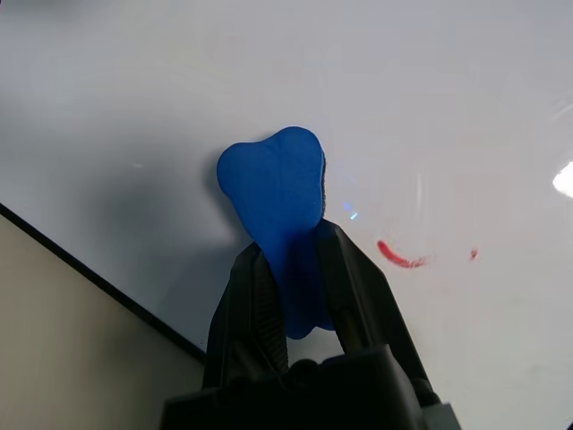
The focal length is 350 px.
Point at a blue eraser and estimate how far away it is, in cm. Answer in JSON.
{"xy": [269, 178], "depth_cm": 12.6}
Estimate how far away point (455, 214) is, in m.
0.148
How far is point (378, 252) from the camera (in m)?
0.152
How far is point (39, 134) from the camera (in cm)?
17.2
